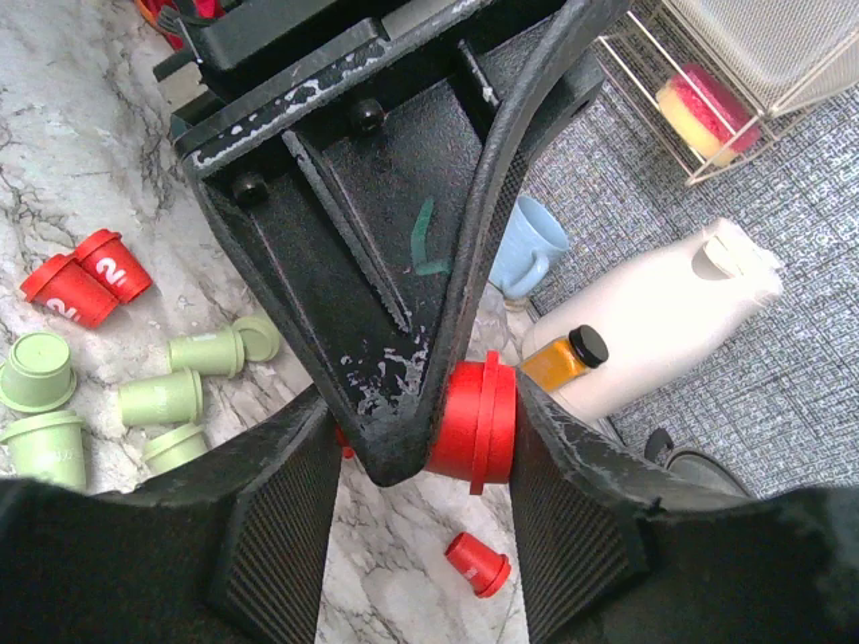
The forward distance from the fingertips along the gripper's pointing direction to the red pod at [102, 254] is 161 millimetres.
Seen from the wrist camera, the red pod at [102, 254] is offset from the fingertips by 201 millimetres to the left.
